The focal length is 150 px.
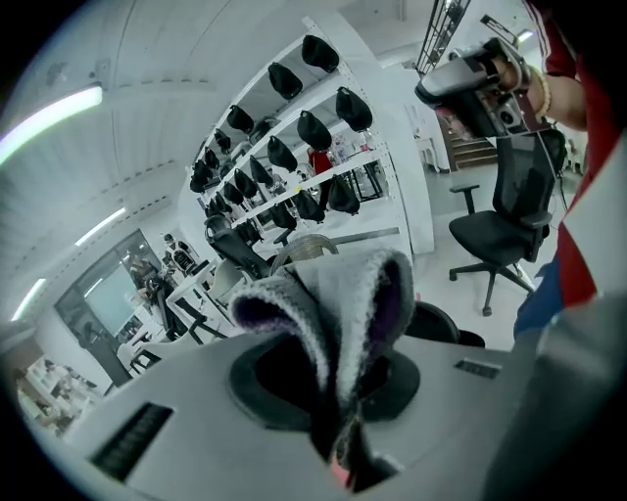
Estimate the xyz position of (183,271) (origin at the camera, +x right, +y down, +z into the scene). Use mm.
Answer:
(-2723, 477, 2415)

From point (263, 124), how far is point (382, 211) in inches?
45.71

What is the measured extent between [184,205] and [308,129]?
4.659m

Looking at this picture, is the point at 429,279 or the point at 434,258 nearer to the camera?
the point at 429,279

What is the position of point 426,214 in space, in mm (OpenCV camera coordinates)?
(1005, -308, 1149)

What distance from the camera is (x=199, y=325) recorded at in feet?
2.696

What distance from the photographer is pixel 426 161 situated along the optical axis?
287.2 cm

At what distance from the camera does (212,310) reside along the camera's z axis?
7.407ft

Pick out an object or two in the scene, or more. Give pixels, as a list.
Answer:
- folded cloth (328, 295)

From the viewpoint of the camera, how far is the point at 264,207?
1.225m

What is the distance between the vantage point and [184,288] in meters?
1.330

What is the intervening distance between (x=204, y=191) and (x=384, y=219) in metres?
1.967

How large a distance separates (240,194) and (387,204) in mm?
1325

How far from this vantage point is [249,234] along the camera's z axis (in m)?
1.400

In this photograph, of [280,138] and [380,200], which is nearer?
[280,138]

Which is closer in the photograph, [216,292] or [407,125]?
[407,125]

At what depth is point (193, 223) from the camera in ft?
11.525

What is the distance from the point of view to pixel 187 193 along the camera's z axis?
133.26 inches
